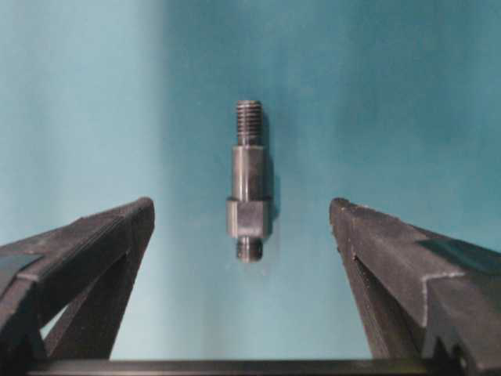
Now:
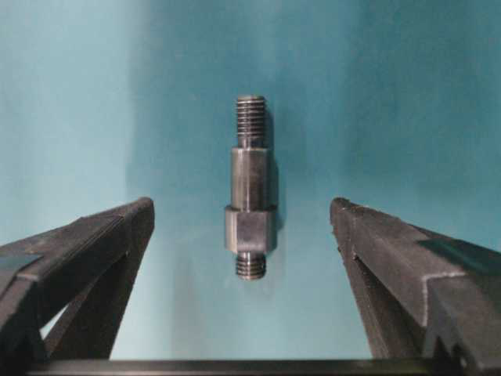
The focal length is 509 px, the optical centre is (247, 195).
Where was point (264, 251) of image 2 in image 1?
[261, 236]
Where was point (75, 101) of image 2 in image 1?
[95, 104]
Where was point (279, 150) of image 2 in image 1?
[274, 148]
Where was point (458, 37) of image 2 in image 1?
[430, 49]
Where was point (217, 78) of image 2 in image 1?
[219, 85]
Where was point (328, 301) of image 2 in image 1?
[317, 281]
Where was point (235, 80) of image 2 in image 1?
[235, 86]
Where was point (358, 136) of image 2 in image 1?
[343, 136]
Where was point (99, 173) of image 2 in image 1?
[115, 168]
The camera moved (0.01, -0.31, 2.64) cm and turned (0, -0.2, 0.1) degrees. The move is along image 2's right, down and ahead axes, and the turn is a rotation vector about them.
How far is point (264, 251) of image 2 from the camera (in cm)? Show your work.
In image 1: (261, 236)
Lens distortion: small
With the camera's turn undone = (261, 236) rotated by (0, 0.2, -0.1) degrees = (263, 236)
Parallax in y = 236 - 251 = -15 px
Pixels from centre = 236 - 195 = 41 px
Depth = (focal length × move down - pixels from centre × move ahead) / parallax = (509 × (-0.31) - 41 × 2.64) / (-15) = (-157.79 - 108.24) / (-15) = -266.03 / (-15) = 17.7 cm
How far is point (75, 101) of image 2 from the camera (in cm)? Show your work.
In image 1: (95, 104)
Lens distortion: small
With the camera's turn undone = (95, 104) rotated by (0, 0.2, -0.1) degrees = (97, 104)
Parallax in x = 97 - 75 = 22 px
Pixels from centre = 97 - 247 = -150 px
Depth = (focal length × move right - pixels from centre × move ahead) / parallax = (509 × 0.01 - (-150) × 2.64) / 22 = (5.09 - (-396)) / 22 = 401.09 / 22 = 18.2 cm
